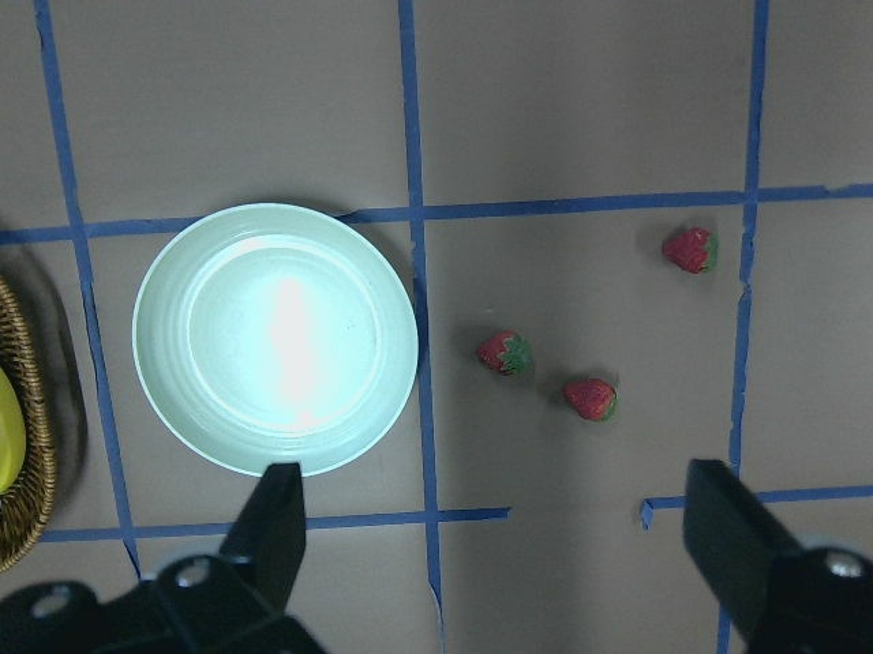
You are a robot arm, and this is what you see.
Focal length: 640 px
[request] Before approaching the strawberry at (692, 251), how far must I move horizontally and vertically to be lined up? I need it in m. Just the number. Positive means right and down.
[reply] +0.148, -0.030
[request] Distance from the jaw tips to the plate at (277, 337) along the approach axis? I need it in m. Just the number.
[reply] 0.299
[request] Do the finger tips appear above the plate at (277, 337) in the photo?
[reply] no
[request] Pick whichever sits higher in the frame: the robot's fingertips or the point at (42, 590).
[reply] the robot's fingertips
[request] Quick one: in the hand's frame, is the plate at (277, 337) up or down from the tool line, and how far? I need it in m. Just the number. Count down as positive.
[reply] +0.033
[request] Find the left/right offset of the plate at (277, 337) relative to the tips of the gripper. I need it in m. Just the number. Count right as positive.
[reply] -0.141
